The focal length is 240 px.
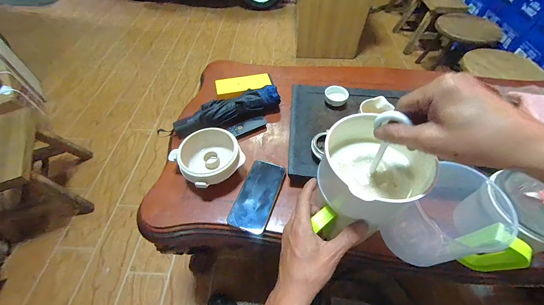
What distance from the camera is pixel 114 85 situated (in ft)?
4.511

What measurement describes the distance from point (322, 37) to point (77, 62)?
1664 mm

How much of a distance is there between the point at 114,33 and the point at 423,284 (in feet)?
8.407

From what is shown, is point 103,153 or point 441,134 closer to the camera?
point 441,134

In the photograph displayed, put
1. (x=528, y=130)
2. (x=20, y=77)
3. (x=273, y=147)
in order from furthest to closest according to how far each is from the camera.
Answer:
(x=20, y=77), (x=273, y=147), (x=528, y=130)

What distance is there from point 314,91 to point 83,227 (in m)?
0.999

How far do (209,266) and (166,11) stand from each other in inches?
85.08

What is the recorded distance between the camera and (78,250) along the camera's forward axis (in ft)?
2.853

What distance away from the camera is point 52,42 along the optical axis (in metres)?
1.504

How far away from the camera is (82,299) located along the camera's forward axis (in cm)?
78.5

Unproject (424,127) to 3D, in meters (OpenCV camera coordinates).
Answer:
(0.150, -0.025, 0.232)

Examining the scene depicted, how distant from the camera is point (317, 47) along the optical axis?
4.998ft

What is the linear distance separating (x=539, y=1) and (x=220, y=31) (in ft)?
5.522

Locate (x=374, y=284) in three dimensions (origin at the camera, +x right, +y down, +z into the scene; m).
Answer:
(0.298, 0.386, 0.684)

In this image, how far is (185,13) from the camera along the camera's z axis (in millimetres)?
2043

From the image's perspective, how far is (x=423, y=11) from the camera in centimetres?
163.6

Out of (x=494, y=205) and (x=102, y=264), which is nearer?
(x=494, y=205)

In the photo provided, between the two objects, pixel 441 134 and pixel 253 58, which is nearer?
pixel 441 134

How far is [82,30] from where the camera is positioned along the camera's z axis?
1.709 m

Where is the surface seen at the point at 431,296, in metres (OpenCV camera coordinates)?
(0.531, 0.481, 0.781)

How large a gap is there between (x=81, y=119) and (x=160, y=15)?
4.562 ft

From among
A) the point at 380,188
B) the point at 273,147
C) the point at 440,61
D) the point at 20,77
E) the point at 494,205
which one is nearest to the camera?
the point at 380,188

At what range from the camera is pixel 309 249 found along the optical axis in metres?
0.300
